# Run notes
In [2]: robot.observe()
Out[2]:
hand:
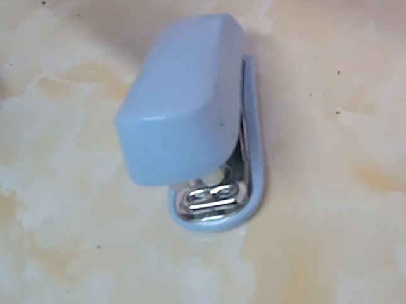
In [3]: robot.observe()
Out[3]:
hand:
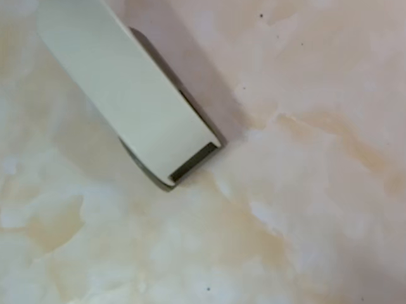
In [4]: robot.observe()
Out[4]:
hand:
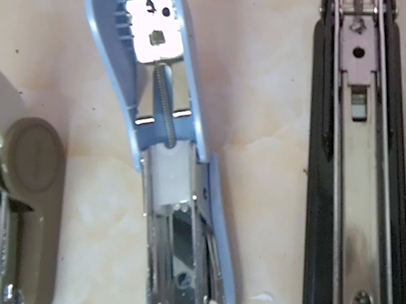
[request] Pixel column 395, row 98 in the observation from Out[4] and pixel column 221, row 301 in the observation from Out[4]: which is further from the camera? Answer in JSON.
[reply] {"value": "pixel column 221, row 301 in the observation from Out[4]"}
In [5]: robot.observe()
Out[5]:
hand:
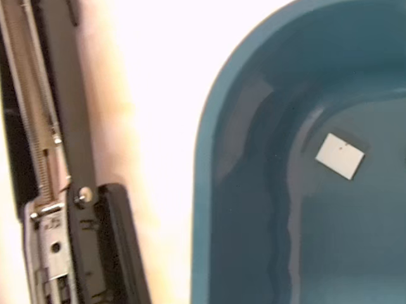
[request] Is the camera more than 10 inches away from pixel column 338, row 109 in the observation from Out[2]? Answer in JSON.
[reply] {"value": false}
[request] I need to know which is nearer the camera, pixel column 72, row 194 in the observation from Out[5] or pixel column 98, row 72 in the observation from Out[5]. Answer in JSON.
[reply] {"value": "pixel column 72, row 194 in the observation from Out[5]"}
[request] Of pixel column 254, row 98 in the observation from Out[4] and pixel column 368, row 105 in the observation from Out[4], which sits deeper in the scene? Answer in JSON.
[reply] {"value": "pixel column 254, row 98 in the observation from Out[4]"}
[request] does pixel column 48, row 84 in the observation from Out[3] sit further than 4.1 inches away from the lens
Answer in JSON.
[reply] {"value": true}
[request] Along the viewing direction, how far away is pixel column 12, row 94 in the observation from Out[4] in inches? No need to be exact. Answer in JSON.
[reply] {"value_in": 6}
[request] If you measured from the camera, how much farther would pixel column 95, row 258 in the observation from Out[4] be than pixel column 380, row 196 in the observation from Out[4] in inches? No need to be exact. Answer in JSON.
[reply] {"value_in": 2}
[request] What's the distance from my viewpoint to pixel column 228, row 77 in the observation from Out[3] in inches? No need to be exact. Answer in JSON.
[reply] {"value_in": 7}
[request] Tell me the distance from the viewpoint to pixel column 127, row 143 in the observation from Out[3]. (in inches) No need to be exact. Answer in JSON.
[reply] {"value_in": 6}
